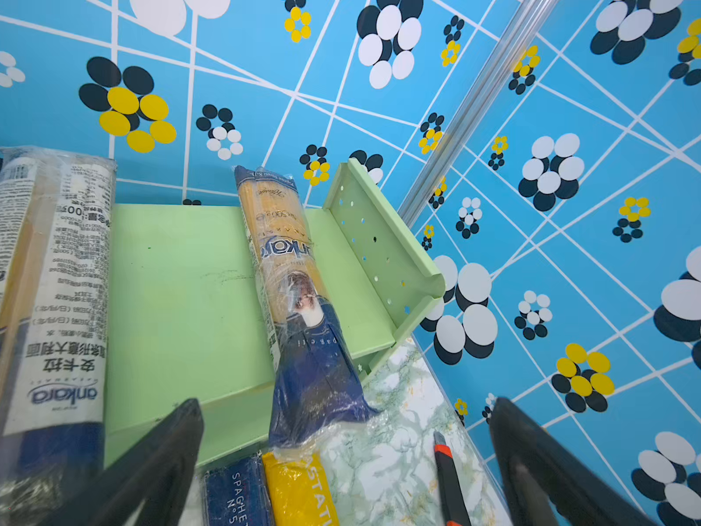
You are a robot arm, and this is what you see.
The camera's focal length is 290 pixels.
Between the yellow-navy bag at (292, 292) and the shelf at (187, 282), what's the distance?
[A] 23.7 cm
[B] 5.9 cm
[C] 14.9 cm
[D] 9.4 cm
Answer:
D
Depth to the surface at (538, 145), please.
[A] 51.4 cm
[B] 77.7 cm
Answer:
A
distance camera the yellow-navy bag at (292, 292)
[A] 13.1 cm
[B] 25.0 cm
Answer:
B
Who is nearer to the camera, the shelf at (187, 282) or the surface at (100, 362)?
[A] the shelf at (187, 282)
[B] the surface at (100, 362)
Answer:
B
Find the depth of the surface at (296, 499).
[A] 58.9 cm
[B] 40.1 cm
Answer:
B
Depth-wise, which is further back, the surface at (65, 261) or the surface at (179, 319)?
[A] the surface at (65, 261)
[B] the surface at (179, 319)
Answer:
B
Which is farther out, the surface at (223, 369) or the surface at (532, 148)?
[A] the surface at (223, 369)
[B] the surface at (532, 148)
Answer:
B
